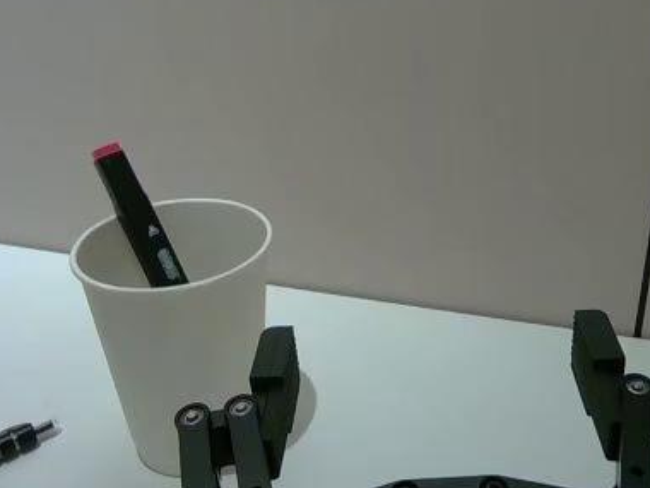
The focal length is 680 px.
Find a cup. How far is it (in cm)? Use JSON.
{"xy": [177, 343], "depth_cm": 28.5}
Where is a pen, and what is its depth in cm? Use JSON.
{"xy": [24, 437], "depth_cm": 33.8}
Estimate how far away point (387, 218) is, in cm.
45.0
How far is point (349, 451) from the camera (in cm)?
34.4
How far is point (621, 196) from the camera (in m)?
0.405
